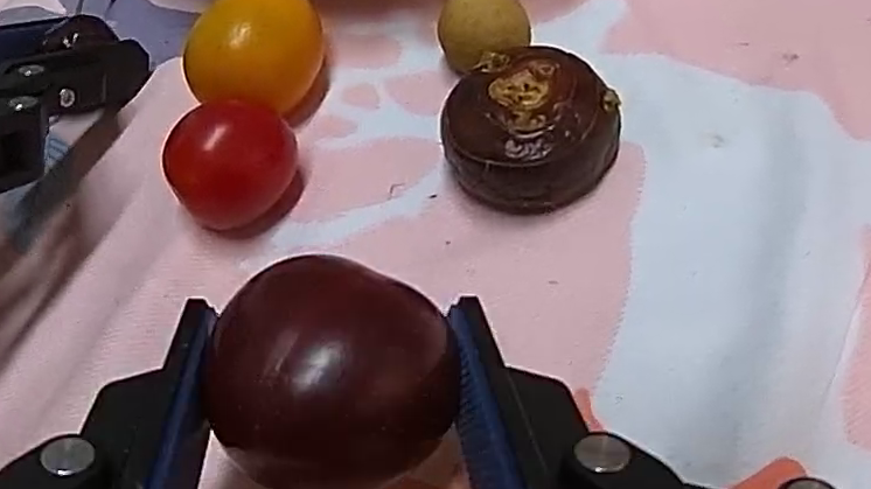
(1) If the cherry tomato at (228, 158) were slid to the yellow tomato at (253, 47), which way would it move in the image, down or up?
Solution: up
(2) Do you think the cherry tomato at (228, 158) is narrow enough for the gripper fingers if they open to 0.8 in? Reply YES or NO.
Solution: NO
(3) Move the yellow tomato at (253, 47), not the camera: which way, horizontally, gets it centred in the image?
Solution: right
